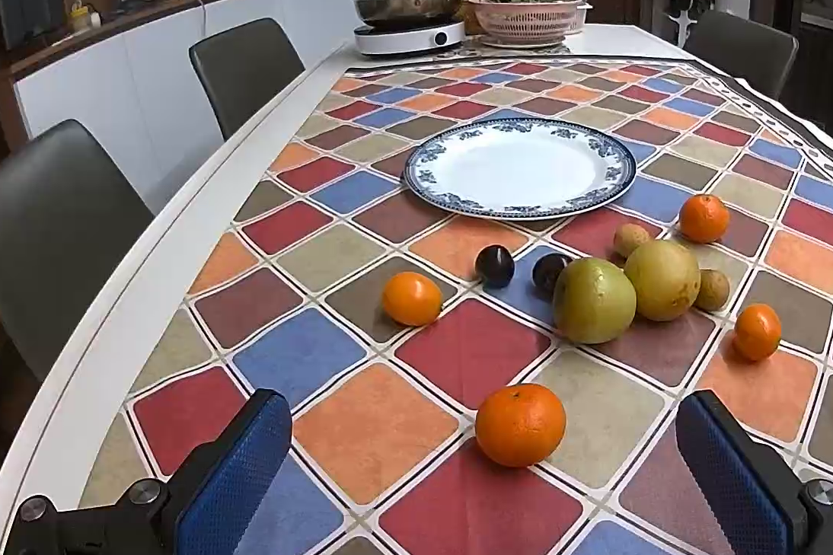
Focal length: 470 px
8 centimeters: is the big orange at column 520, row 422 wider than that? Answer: no
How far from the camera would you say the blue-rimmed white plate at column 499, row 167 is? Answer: 44.8 centimeters
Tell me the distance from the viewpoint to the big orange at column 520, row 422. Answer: 19.1 centimeters
